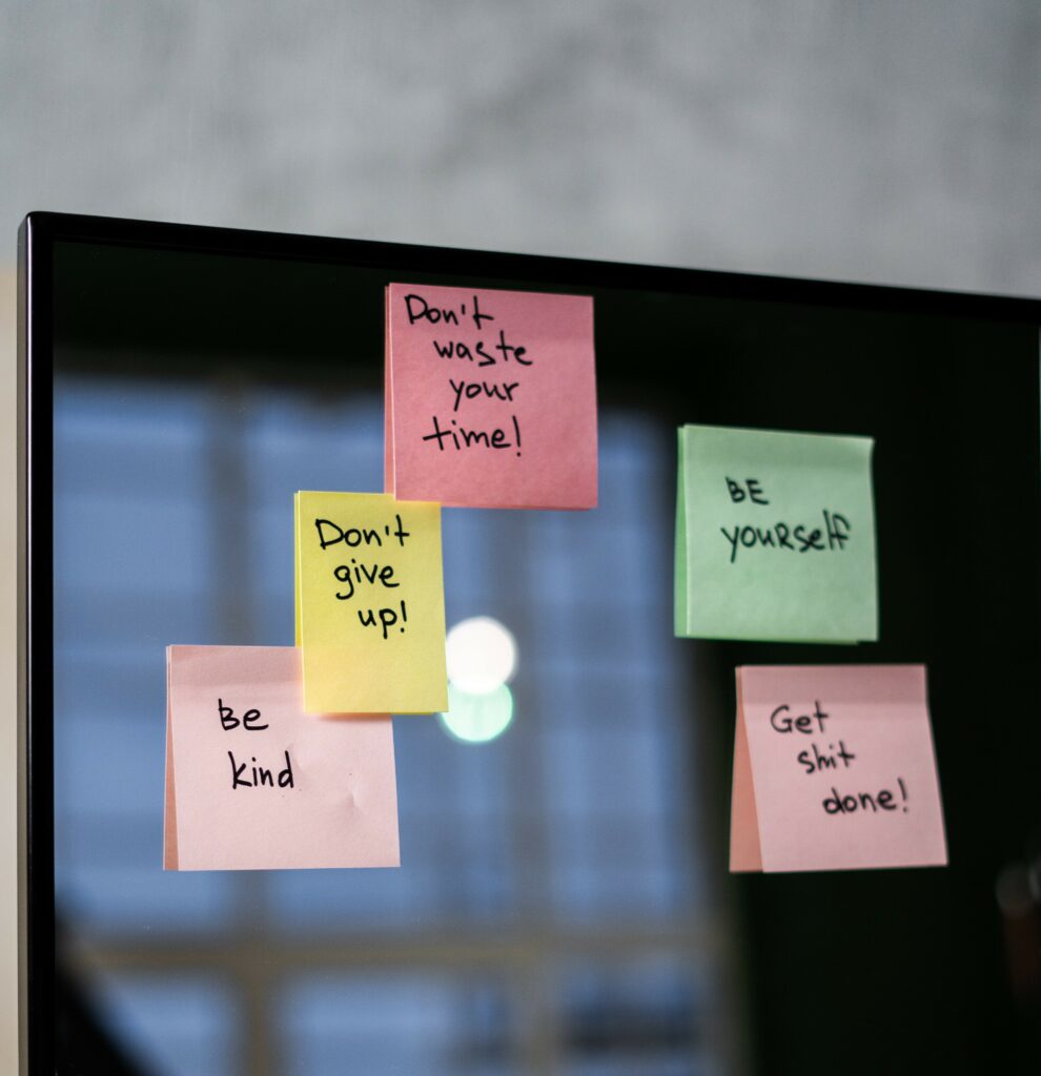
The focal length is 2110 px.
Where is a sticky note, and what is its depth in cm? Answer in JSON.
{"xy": [269, 769], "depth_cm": 69.9}
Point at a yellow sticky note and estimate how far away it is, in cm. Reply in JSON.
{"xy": [369, 603], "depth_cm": 71.8}
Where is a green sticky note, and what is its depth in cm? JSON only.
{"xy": [775, 536], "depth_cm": 78.1}
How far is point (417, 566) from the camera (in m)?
0.73
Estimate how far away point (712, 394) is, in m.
0.79
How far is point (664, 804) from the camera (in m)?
0.76
